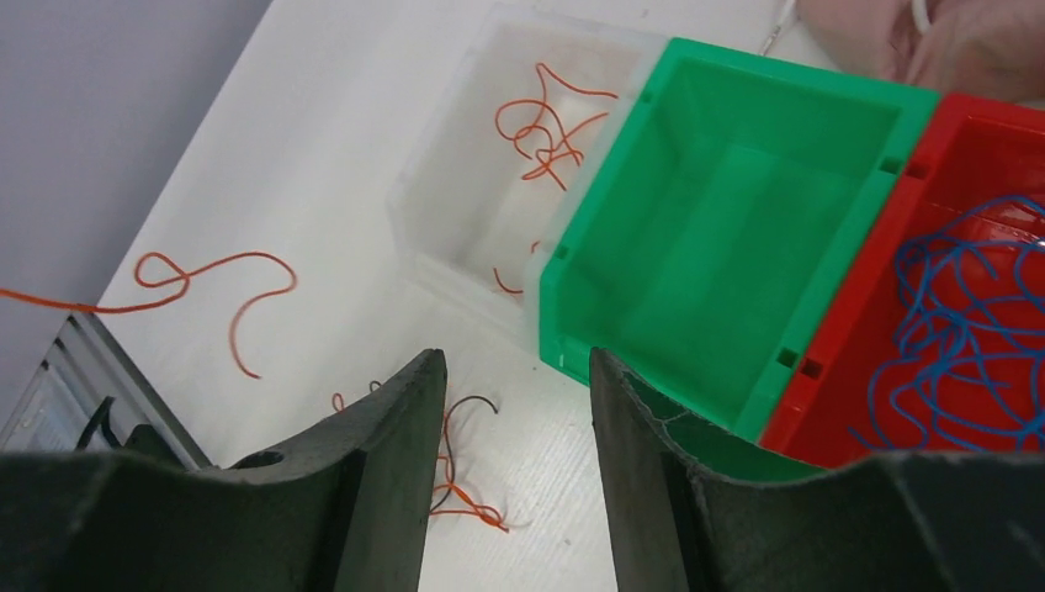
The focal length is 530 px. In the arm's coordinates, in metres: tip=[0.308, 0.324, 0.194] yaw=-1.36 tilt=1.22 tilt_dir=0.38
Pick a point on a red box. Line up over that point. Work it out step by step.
Red box: pixel (977, 160)
Going straight down, the gripper lands at: (648, 409)
Error right in the image: about 0.155 m
Error up in the image: about 0.090 m
Image right, in the arm's axes = (cos(yaw), sin(yaw)) = (cos(-1.36), sin(-1.36)) = (0.209, -0.978)
Image up, in the arm's axes = (-sin(yaw), cos(yaw)) = (0.978, 0.209)
Move = error right * image right + error up * image up = 0.155 * (0.209, -0.978) + 0.090 * (0.978, 0.209) = (0.120, -0.133) m
Target = tip + move = (0.308, 0.324) + (0.120, -0.133) = (0.428, 0.191) m
Length of the move = sqrt(0.120^2 + (-0.133)^2) = 0.179 m
Lined up to begin with (within 0.02 m)? 0.179 >= 0.02, so no
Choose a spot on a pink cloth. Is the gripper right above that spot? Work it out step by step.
Pink cloth: pixel (977, 56)
Going straight down, the gripper lands at: (648, 409)
Error right in the image: about 0.168 m
Error up in the image: about 0.145 m
Image right, in the arm's axes = (cos(yaw), sin(yaw)) = (cos(-1.36), sin(-1.36)) = (0.209, -0.978)
Image up, in the arm's axes = (-sin(yaw), cos(yaw)) = (0.978, 0.209)
Move = error right * image right + error up * image up = 0.168 * (0.209, -0.978) + 0.145 * (0.978, 0.209) = (0.177, -0.134) m
Target = tip + move = (0.308, 0.324) + (0.177, -0.134) = (0.485, 0.190) m
Length of the move = sqrt(0.177^2 + (-0.134)^2) = 0.222 m
Lined up (within 0.02 m)? 0.222 >= 0.02, so no
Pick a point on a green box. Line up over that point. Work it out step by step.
Green box: pixel (694, 274)
Going straight down, the gripper lands at: (648, 409)
Error right in the image: about 0.033 m
Error up in the image: about 0.077 m
Image right, in the arm's axes = (cos(yaw), sin(yaw)) = (cos(-1.36), sin(-1.36)) = (0.209, -0.978)
Image up, in the arm's axes = (-sin(yaw), cos(yaw)) = (0.978, 0.209)
Move = error right * image right + error up * image up = 0.033 * (0.209, -0.978) + 0.077 * (0.978, 0.209) = (0.082, -0.016) m
Target = tip + move = (0.308, 0.324) + (0.082, -0.016) = (0.390, 0.308) m
Length of the move = sqrt(0.082^2 + (-0.016)^2) = 0.084 m
Lined up to begin with (within 0.02 m)? 0.084 >= 0.02, so no
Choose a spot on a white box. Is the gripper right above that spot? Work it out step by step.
White box: pixel (473, 215)
Going straight down, the gripper lands at: (648, 409)
Error right in the image: about -0.111 m
Error up in the image: about 0.139 m
Image right, in the arm's axes = (cos(yaw), sin(yaw)) = (cos(-1.36), sin(-1.36)) = (0.209, -0.978)
Image up, in the arm's axes = (-sin(yaw), cos(yaw)) = (0.978, 0.209)
Move = error right * image right + error up * image up = -0.111 * (0.209, -0.978) + 0.139 * (0.978, 0.209) = (0.113, 0.138) m
Target = tip + move = (0.308, 0.324) + (0.113, 0.138) = (0.421, 0.462) m
Length of the move = sqrt(0.113^2 + 0.138^2) = 0.178 m
Lined up (within 0.02 m)? 0.178 >= 0.02, so no
